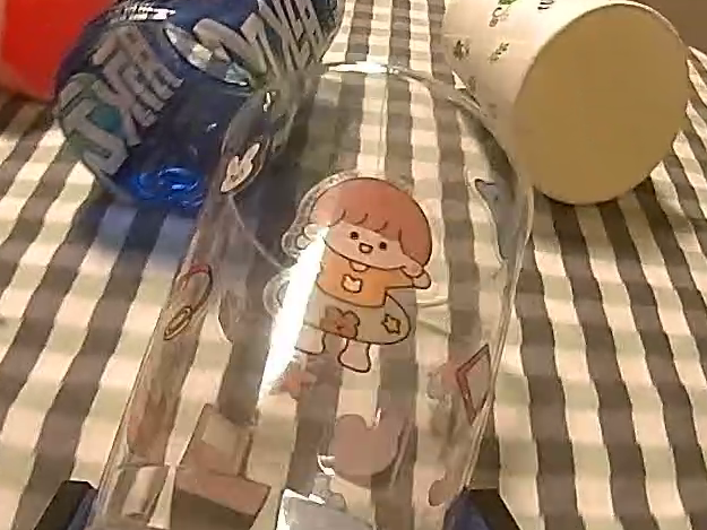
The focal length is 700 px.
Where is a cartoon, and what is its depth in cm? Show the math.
Position in the image: (359, 234)
Edges: (287, 247), (406, 288)
Size in the image = √((406 − 287)² + (288 − 247)²) = 126 px
Actual size ≈ 1.9 cm
Depth = focal length × actual size ÷ size in the image = 700 × 1.9 ÷ 126 = 10.6 cm
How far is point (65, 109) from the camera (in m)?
0.187
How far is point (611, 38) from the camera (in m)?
0.178
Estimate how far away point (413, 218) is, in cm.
11.1
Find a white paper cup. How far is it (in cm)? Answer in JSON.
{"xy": [578, 80], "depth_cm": 18.6}
